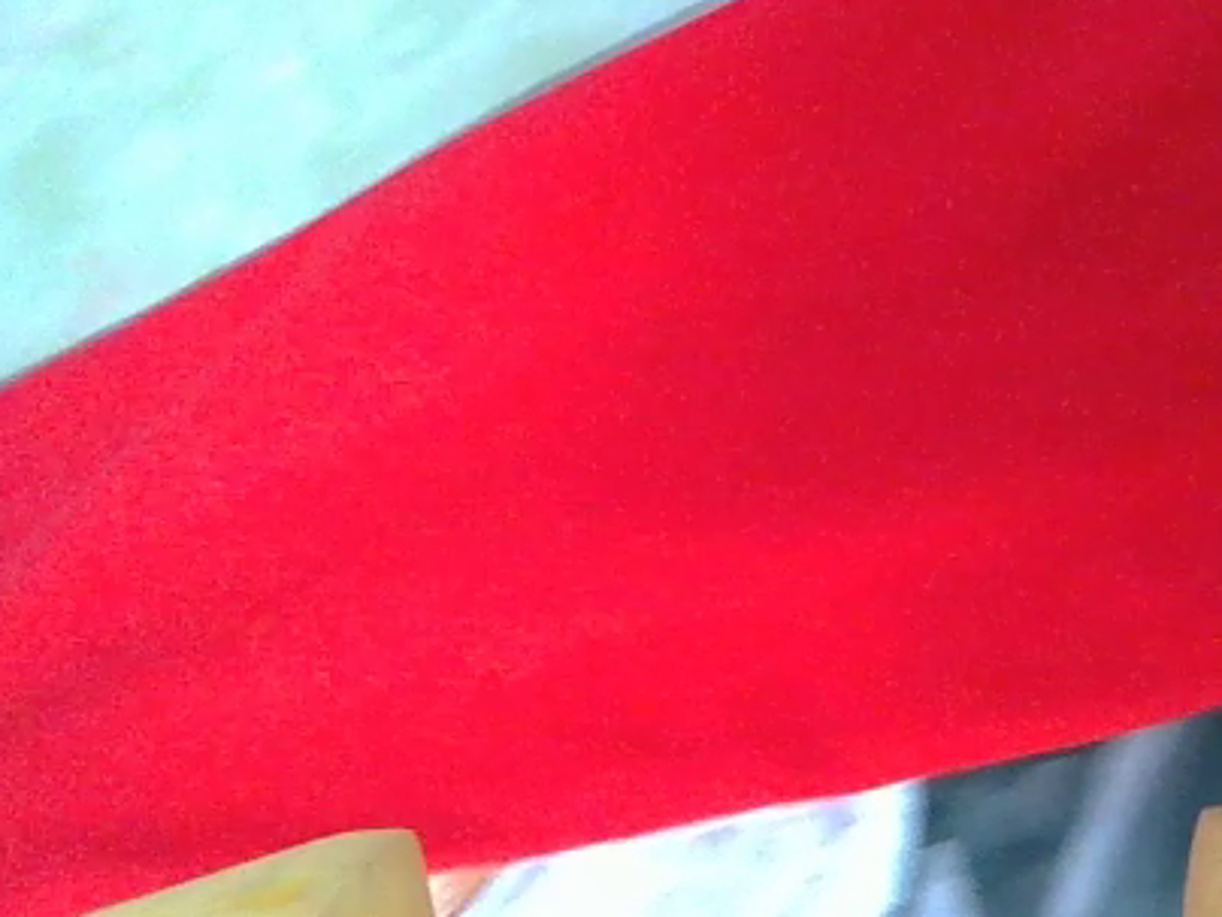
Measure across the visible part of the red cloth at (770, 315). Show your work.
True span ≈ 12.5 cm
Edge pixels: (687, 28), (903, 775)
Apparent span = sqrt((903 - 687)^2 + (775 - 28)^2) = 778 px
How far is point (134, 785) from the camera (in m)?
0.23
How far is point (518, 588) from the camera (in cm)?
19.9
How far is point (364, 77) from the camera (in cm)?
23.5
